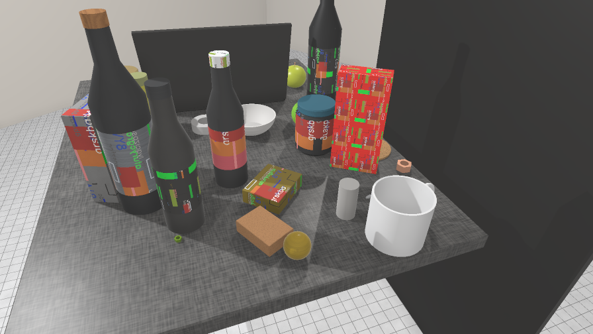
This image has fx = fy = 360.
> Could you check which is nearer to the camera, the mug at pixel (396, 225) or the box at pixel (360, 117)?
The closer one is the mug.
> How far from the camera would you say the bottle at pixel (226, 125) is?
It's roughly 57.7 cm from the lens.
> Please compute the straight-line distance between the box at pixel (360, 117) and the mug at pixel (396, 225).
About 21.7 cm apart.
